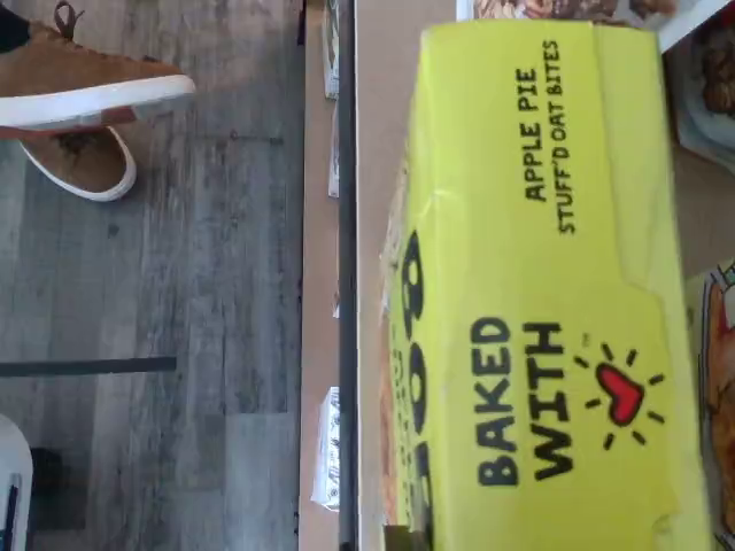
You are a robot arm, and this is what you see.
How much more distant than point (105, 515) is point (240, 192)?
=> 154 millimeters more distance.
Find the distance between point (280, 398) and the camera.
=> About 980 millimeters from the camera.
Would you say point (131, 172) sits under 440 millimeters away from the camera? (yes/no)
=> No
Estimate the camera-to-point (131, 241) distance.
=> The camera is 1008 millimeters from point (131, 241).
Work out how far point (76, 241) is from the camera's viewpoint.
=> It's about 996 millimeters away.
